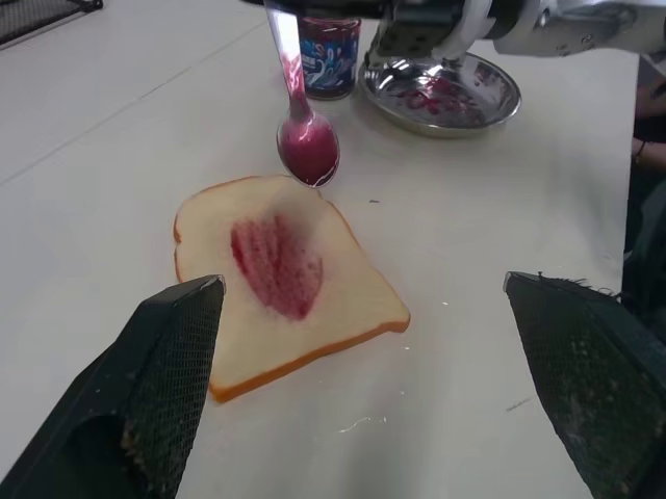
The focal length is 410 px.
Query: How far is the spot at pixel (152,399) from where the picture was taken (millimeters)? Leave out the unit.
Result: 63
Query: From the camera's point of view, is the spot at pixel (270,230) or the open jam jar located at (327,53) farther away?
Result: open jam jar located at (327,53)
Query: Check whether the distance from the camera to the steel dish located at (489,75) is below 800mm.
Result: yes
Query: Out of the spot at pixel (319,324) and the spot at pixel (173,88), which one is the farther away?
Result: spot at pixel (173,88)
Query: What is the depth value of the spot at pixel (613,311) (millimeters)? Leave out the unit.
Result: 69
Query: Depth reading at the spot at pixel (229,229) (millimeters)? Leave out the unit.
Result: 248
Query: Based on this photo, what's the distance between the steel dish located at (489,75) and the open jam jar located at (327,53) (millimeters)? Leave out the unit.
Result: 155
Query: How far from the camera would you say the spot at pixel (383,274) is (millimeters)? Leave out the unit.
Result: 249
